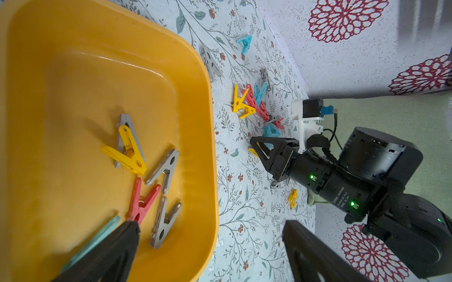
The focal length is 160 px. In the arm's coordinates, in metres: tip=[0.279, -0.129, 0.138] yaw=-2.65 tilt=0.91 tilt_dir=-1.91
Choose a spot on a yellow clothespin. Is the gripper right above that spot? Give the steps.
Yellow clothespin: at (131, 159)
Where the gripper would land: (140, 193)
Gap right in the picture ≈ -0.017 m
Gap up in the picture ≈ 0.038 m
Picture right, in the arm's axes = (cos(yaw), sin(yaw)) = (cos(-2.65), sin(-2.65)) = (-0.882, -0.472)
Picture up, in the arm's axes = (-sin(yaw), cos(yaw)) = (0.472, -0.882)
Move = gap right × picture right + gap up × picture up = -0.017 × (-0.882, -0.472) + 0.038 × (0.472, -0.882) = (0.033, -0.025) m
Target = tip + move = (0.279, -0.129) + (0.033, -0.025) = (0.312, -0.154) m
Distance to move = √(0.033² + (-0.025)²) = 0.041 m
Lined up (within 0.02 m)? 0.041 ≥ 0.02, so no
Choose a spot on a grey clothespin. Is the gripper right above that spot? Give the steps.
Grey clothespin: at (163, 222)
Where the gripper would land: (140, 193)
Gap right in the picture ≈ 0.029 m
Gap up in the picture ≈ -0.038 m
Picture right, in the arm's axes = (cos(yaw), sin(yaw)) = (cos(-2.65), sin(-2.65)) = (-0.882, -0.472)
Picture up, in the arm's axes = (-sin(yaw), cos(yaw)) = (0.472, -0.882)
Move = gap right × picture right + gap up × picture up = 0.029 × (-0.882, -0.472) + (-0.038) × (0.472, -0.882) = (-0.044, 0.020) m
Target = tip + move = (0.279, -0.129) + (-0.044, 0.020) = (0.235, -0.109) m
Distance to move = √((-0.044)² + 0.020²) = 0.048 m
Lined up (within 0.02 m)? 0.048 ≥ 0.02, so no
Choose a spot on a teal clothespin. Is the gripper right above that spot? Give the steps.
Teal clothespin: at (245, 40)
Where the gripper would land: (140, 193)
Gap right in the picture ≈ 0.225 m
Gap up in the picture ≈ 0.293 m
Picture right, in the arm's axes = (cos(yaw), sin(yaw)) = (cos(-2.65), sin(-2.65)) = (-0.882, -0.472)
Picture up, in the arm's axes = (-sin(yaw), cos(yaw)) = (0.472, -0.882)
Move = gap right × picture right + gap up × picture up = 0.225 × (-0.882, -0.472) + 0.293 × (0.472, -0.882) = (-0.060, -0.365) m
Target = tip + move = (0.279, -0.129) + (-0.060, -0.365) = (0.219, -0.494) m
Distance to move = √((-0.060)² + (-0.365)²) = 0.370 m
Lined up (within 0.02 m)? 0.370 ≥ 0.02, so no
